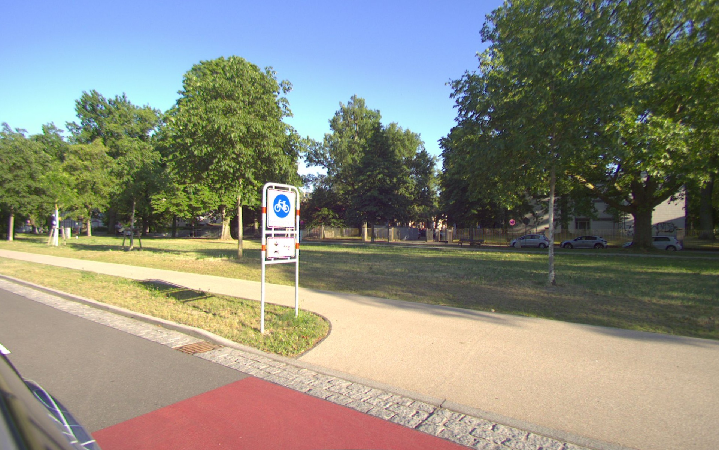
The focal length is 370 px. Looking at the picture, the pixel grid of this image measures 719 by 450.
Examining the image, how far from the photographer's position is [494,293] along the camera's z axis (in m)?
8.25

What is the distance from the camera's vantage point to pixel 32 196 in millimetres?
32550

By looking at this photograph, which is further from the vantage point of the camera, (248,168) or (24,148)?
(24,148)

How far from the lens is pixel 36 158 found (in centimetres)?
3270

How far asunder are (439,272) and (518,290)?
15.7 feet

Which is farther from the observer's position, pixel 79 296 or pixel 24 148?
pixel 24 148

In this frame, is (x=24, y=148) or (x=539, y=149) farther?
(x=24, y=148)

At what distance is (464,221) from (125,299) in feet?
86.6

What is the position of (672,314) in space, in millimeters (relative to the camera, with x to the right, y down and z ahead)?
(5347, 1487, 6282)

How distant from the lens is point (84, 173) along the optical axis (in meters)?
48.0

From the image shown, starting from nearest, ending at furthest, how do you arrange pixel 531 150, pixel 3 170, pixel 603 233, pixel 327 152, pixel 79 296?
1. pixel 531 150
2. pixel 79 296
3. pixel 3 170
4. pixel 327 152
5. pixel 603 233

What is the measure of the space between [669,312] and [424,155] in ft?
173

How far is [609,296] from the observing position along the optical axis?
306 inches

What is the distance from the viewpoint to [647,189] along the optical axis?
24392 millimetres

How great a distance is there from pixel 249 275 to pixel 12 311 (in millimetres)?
5670

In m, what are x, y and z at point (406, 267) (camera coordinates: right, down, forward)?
(2.24, 1.80, 15.78)

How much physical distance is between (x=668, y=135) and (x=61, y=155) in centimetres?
7447

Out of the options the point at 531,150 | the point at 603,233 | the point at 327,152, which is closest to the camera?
the point at 531,150

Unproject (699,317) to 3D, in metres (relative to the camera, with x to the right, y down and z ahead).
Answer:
(5.73, 1.50, 6.19)

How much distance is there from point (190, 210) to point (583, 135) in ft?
125

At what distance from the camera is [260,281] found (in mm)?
11284

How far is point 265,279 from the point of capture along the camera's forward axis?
37.2ft

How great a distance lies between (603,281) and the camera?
37.0 ft
